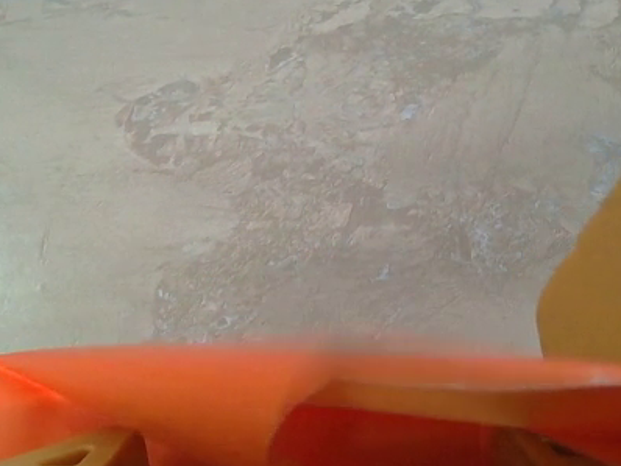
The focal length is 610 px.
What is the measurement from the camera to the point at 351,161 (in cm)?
34.3

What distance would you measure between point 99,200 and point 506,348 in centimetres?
22.3

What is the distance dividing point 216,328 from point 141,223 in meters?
0.078

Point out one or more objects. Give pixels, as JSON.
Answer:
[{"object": "paper", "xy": [206, 398]}]

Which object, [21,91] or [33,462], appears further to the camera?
[21,91]

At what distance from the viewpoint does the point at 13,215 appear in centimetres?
32.8

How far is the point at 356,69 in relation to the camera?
39.2cm

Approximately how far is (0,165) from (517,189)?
0.962 feet

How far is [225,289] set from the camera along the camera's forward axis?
294 millimetres

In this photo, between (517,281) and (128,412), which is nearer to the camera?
(128,412)

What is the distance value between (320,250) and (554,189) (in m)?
0.131

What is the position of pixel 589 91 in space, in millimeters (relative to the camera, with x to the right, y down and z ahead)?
(171, -87, 371)

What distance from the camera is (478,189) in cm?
32.7

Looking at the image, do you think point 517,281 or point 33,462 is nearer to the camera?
point 33,462

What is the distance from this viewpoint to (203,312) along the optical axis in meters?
0.287

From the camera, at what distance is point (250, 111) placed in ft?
1.219

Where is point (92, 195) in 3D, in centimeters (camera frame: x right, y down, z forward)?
(-12.0, -2.1, 33.5)

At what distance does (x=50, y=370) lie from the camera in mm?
97
